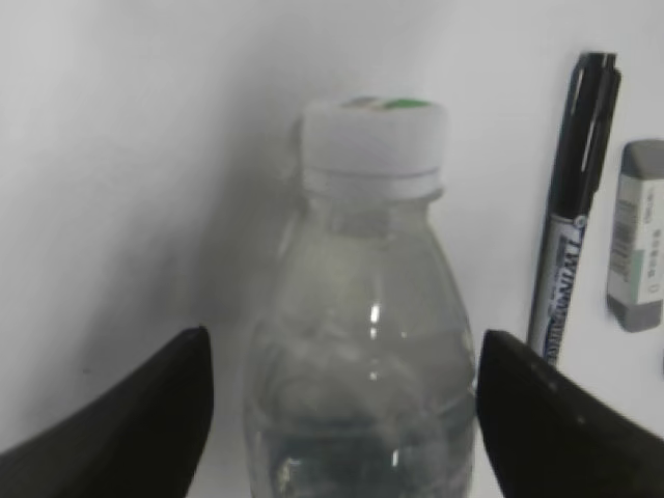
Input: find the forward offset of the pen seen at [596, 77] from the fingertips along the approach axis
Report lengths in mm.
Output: 50 millimeters
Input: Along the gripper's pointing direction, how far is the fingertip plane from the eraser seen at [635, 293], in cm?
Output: 5 centimeters
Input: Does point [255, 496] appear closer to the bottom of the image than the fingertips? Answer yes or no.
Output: yes
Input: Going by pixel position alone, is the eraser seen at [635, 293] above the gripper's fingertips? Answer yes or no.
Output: yes
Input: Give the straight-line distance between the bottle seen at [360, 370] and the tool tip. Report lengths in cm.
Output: 3 centimeters
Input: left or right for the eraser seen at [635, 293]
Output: right
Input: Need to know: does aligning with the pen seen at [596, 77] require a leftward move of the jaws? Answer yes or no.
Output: no
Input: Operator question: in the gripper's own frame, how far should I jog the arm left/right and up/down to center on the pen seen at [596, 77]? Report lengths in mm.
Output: right: 72 millimeters / up: 61 millimeters
